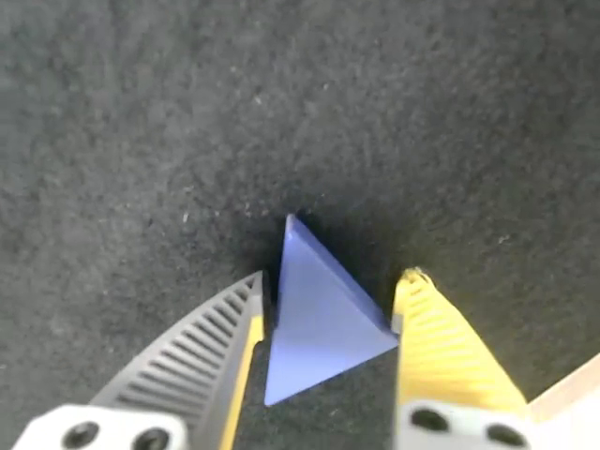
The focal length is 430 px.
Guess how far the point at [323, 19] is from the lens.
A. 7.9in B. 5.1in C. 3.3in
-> C
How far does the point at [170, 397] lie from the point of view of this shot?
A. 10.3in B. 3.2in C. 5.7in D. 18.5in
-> B
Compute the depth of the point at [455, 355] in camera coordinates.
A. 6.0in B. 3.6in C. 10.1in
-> B
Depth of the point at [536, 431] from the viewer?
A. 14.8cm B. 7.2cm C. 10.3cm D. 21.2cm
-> B
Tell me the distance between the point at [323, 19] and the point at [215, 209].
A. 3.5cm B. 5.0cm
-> B
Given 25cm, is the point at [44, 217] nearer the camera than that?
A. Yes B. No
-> A
